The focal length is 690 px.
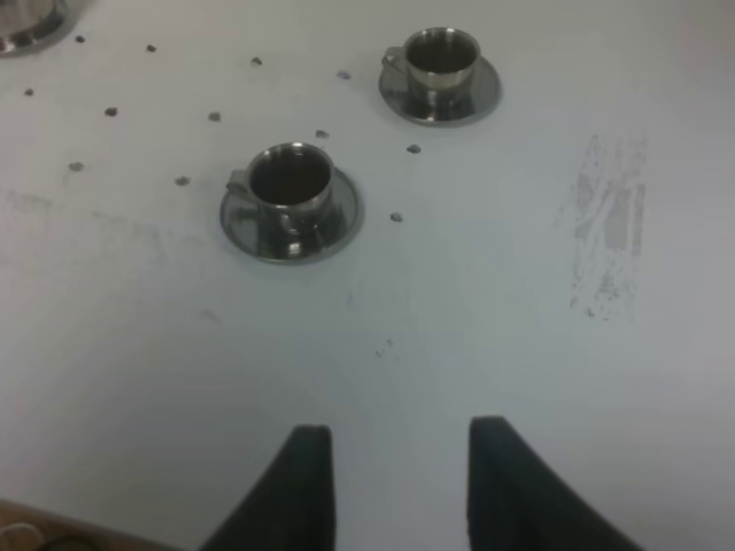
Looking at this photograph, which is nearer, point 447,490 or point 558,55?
point 447,490

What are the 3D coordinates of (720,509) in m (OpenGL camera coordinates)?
(0.176, -0.113, -0.346)

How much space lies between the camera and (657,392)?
1.269 feet

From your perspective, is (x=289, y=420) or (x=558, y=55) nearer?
(x=289, y=420)

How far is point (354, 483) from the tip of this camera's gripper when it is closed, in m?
0.25

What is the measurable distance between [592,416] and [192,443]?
0.714 feet

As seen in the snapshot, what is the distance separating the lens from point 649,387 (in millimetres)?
388

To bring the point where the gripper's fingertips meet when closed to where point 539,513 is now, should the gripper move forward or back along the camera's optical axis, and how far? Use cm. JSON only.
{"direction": "back", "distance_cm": 3.4}

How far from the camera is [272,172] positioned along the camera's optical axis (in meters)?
0.46

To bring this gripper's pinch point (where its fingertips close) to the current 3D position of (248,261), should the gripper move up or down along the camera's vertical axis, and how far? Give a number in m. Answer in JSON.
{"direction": "up", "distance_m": 0.043}

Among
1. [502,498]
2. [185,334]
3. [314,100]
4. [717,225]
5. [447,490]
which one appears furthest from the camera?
[314,100]

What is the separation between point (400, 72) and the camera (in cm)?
54.0

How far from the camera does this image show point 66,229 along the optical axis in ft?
1.56

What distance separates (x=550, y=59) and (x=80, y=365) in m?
0.43

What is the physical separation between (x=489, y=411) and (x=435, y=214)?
0.493 feet

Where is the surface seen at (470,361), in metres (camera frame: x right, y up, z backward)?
(0.061, -0.047, -0.403)

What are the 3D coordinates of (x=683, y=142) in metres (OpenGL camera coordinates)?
(0.231, 0.100, -0.507)

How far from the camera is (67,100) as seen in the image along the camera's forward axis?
1.839 feet

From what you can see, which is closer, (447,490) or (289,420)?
(447,490)

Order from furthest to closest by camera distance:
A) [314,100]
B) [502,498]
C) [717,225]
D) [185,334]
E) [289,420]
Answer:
[314,100]
[717,225]
[185,334]
[289,420]
[502,498]

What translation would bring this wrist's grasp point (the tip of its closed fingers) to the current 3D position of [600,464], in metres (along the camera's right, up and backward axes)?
(0.117, -0.065, -0.243)

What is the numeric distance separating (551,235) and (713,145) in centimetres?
15.2

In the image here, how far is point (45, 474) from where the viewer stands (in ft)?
1.21

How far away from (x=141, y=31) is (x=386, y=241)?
0.33 metres

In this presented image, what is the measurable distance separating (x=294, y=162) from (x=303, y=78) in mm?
142

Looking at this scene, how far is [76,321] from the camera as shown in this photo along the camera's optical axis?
16.88 inches

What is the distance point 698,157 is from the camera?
0.50 metres
